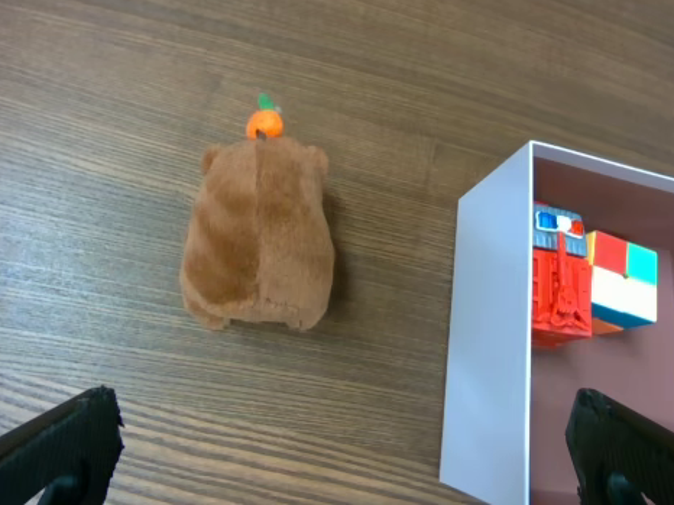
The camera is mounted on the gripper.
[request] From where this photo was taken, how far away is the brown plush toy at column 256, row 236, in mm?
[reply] Its depth is about 216 millimeters.
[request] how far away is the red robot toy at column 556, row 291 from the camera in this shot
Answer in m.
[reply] 0.262 meters or so.
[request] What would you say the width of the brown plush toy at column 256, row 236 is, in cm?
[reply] About 6.9 centimeters, judging by the image.
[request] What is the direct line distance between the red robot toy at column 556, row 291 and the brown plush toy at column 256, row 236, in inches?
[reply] The distance is about 6.6 inches.
